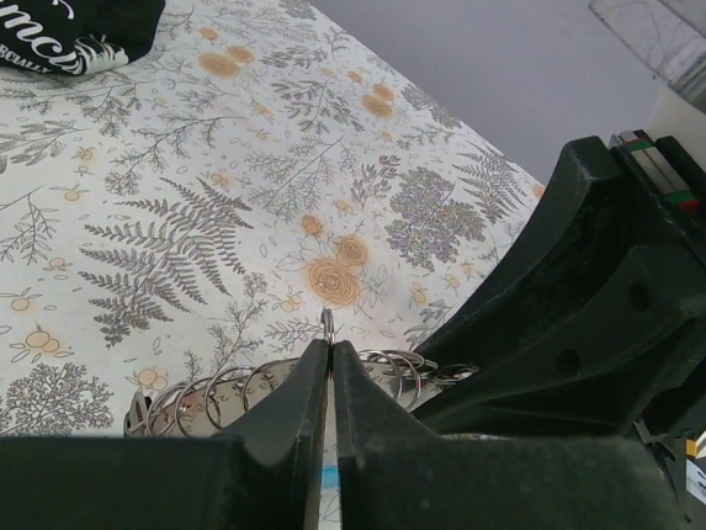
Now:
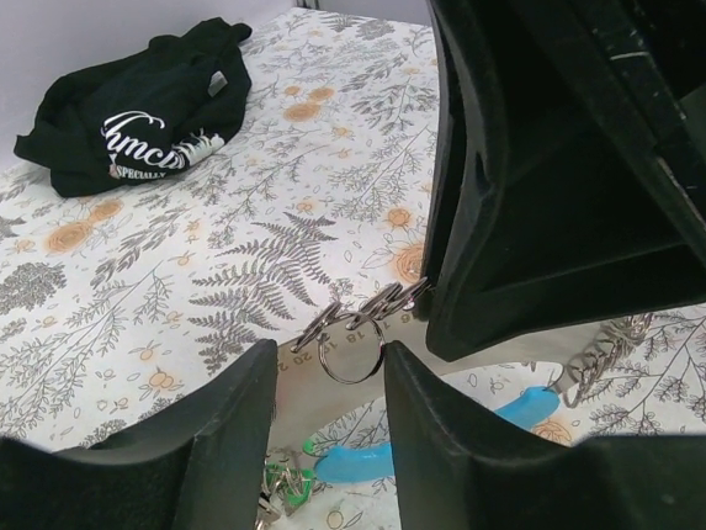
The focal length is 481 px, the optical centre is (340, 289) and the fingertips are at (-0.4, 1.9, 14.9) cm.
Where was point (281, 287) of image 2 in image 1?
[193, 265]
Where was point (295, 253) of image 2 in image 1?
[208, 229]
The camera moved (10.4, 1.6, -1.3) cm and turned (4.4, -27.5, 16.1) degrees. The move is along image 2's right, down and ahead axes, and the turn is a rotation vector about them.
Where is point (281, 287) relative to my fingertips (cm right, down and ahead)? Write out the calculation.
Match in image 1: (193, 265)
Lens distortion: small
With the camera's turn undone = (193, 265) rotated by (-4.4, 27.5, -16.1) degrees = (431, 311)
Parallax in x = 431 − 281 = 150 px
Pixels from centre = 431 − 340 = 91 px
Depth = (focal length × move right − pixels from centre × move ahead) / parallax = (481 × 10.4 − 91 × (-1.3)) / 150 = (5002.4 − (-118.3)) / 150 = 5120.7 / 150 = 34.1 cm
Right of the camera = (x − centre x) × depth / focal length = (281 − 340) × 34.1 / 481 = -4.2 cm
Down from the camera = (y − centre y) × depth / focal length = (287 − 289) × 34.1 / 481 = -0.1 cm
Offset = (right, down, depth) − fingertips = (-4.2, -0.1, 34.1) − (-0.4, 1.9, 14.9) = (-3.8, -2.0, 19.2) cm
Is that point where the fingertips would close? no
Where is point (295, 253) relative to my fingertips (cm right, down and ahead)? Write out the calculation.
Match in image 1: (208, 229)
Lens distortion: small
With the camera's turn undone = (208, 229) rotated by (-4.4, 27.5, -16.1) degrees = (435, 273)
Parallax in x = 435 − 295 = 140 px
Pixels from centre = 435 − 340 = 95 px
Depth = (focal length × move right − pixels from centre × move ahead) / parallax = (481 × 10.4 − 95 × (-1.3)) / 140 = (5002.4 − (-123.5)) / 140 = 5125.9 / 140 = 36.6 cm
Right of the camera = (x − centre x) × depth / focal length = (295 − 340) × 36.6 / 481 = -3.4 cm
Down from the camera = (y − centre y) × depth / focal length = (253 − 289) × 36.6 / 481 = -2.7 cm
Offset = (right, down, depth) − fingertips = (-3.4, -2.7, 36.6) − (-0.4, 1.9, 14.9) = (-3.0, -4.6, 21.7) cm
Is that point where the fingertips would close? no
